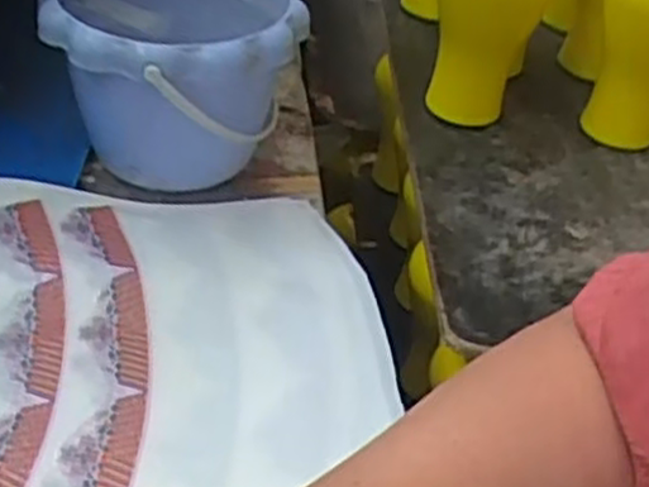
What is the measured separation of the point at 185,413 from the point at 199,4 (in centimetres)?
29.4

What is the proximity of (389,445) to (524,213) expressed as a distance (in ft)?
1.59

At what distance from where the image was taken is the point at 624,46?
83.8 centimetres

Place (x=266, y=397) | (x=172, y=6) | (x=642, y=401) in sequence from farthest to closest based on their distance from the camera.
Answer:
(x=172, y=6) > (x=266, y=397) > (x=642, y=401)

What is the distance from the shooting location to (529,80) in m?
1.02

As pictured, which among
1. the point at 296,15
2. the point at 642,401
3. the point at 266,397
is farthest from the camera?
the point at 296,15

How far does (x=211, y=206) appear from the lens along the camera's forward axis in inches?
22.94

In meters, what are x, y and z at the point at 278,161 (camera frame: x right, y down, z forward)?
(-0.031, -0.056, 0.640)

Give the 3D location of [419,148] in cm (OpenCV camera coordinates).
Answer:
(8.3, -8.3, 81.8)

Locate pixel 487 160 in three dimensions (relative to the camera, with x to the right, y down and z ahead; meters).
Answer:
(0.146, -0.075, 0.836)

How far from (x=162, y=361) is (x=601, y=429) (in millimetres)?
233

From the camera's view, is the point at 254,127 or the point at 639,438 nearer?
the point at 639,438

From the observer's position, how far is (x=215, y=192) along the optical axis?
58.9 cm

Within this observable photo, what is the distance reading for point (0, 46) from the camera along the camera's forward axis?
633mm

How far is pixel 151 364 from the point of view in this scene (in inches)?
18.51

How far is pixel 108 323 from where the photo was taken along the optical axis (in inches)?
19.16

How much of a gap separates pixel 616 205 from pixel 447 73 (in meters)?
0.21

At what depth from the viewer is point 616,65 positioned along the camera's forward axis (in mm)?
851

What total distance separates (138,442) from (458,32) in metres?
0.52

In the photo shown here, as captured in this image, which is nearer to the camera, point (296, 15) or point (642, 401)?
point (642, 401)

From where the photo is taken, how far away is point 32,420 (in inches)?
17.00

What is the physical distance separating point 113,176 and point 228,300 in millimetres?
138
